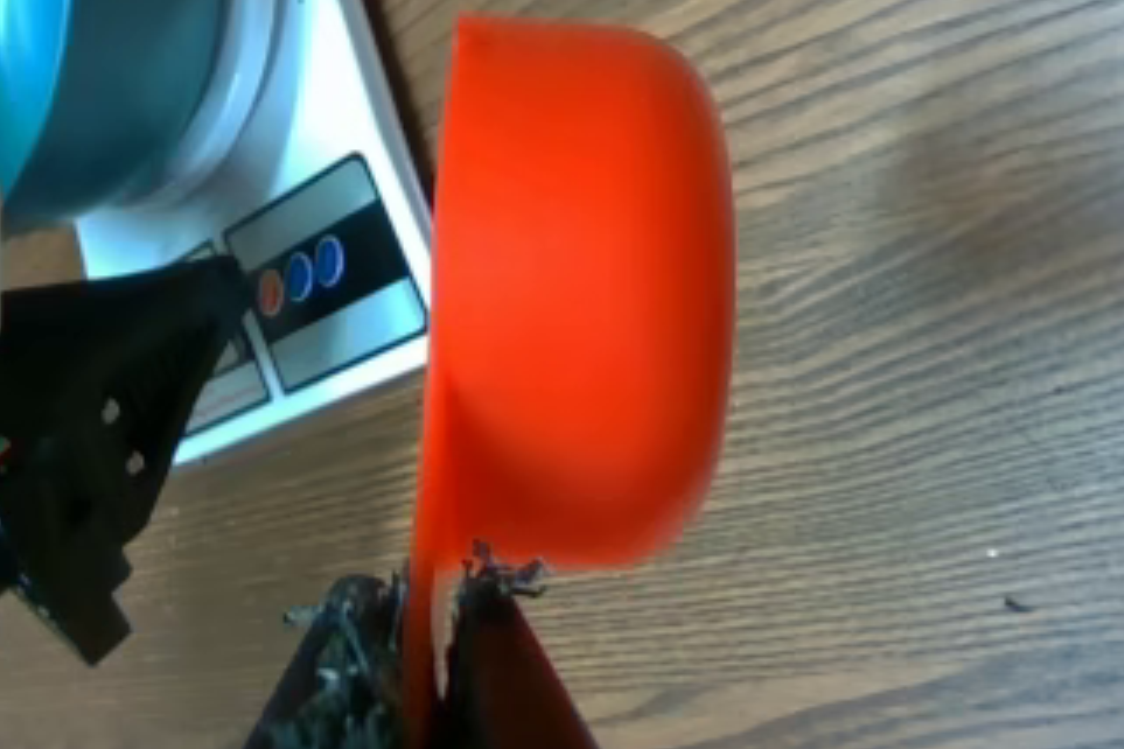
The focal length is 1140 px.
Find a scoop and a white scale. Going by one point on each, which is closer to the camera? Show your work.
Scoop: at (586, 274), depth ≈ 10.3 cm
White scale: at (292, 180), depth ≈ 34.1 cm
Comparison: 10.3 < 34.1
Answer: scoop
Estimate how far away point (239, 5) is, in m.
0.327
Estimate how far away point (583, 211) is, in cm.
10.4
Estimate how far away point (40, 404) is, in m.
0.268
